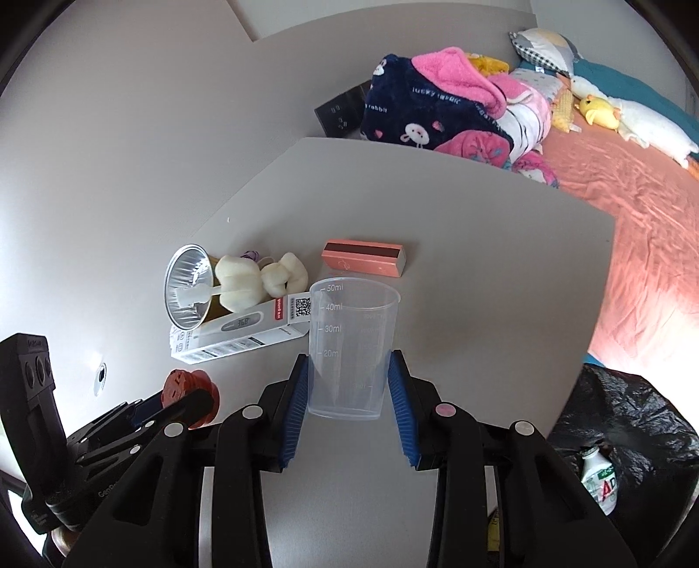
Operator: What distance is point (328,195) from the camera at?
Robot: ~297 millimeters.
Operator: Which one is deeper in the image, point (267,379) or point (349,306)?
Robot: Point (267,379).
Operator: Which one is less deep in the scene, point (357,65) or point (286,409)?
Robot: Point (286,409).
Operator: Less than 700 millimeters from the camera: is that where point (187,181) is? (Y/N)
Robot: Y.
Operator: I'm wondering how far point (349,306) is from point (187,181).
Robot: ~382 millimeters.
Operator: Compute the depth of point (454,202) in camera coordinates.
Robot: ~227 millimeters.
